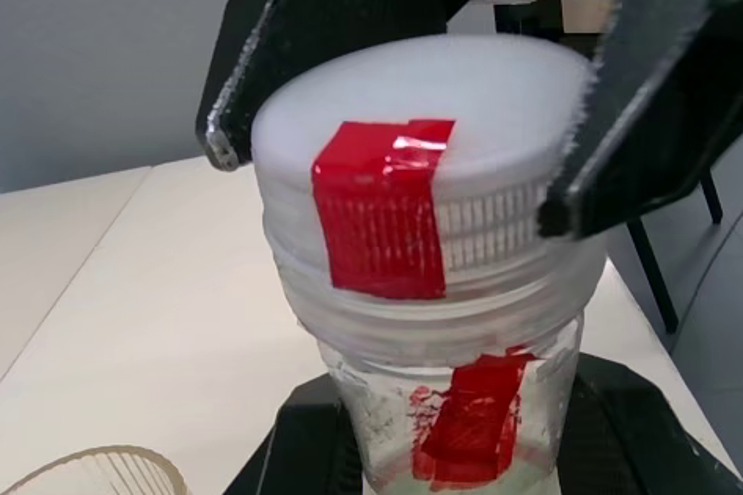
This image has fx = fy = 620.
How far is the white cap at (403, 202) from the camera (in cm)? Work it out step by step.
True span ≈ 2.7 cm
Edges: (264, 214), (544, 191)
Apparent span = √((544 - 264)² + (214 - 191)²) = 281 px
Depth = focal length · true span / apparent span = 620 · 2.7 / 281 = 6.0 cm
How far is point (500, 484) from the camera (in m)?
0.079
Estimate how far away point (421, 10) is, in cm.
8.9
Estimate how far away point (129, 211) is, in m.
0.586
